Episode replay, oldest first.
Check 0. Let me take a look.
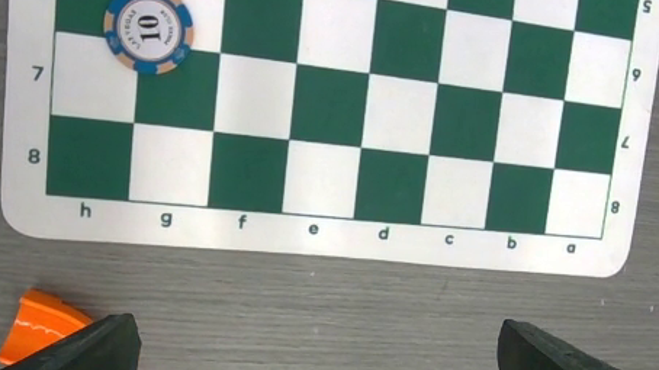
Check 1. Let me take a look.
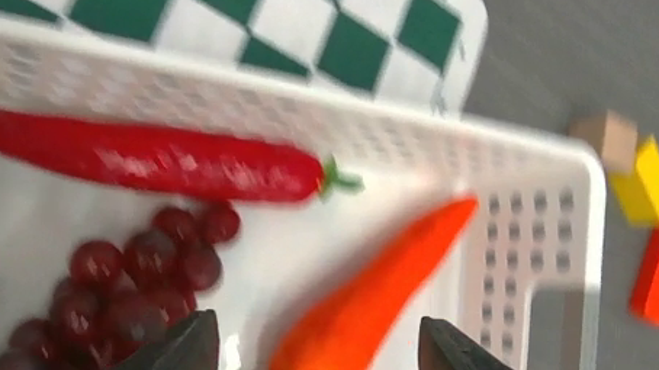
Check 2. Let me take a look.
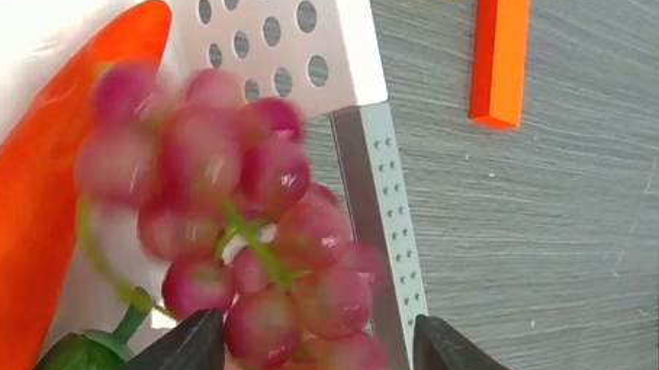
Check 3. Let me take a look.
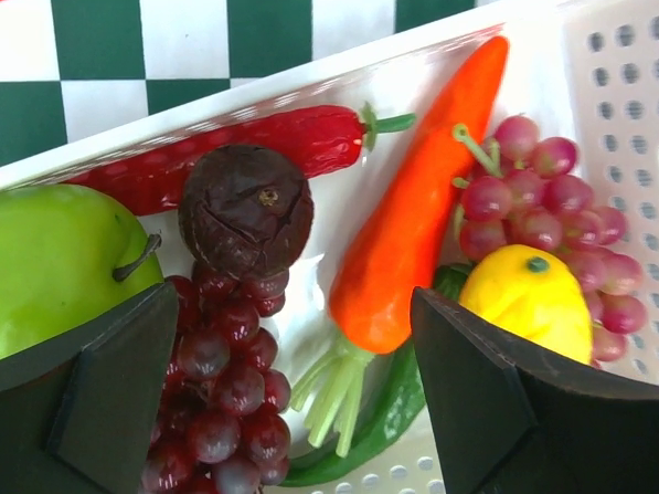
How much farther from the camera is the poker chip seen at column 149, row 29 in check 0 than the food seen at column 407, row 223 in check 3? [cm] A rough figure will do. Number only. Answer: 8
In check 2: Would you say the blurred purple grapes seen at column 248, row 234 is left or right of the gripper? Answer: left
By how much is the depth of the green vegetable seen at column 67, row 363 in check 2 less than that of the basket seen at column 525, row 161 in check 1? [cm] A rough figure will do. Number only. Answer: 13
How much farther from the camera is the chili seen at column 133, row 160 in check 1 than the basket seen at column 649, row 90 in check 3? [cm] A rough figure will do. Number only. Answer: 7
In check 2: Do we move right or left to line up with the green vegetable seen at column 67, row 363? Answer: left
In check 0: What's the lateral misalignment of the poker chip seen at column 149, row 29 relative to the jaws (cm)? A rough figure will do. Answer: 8 to the left
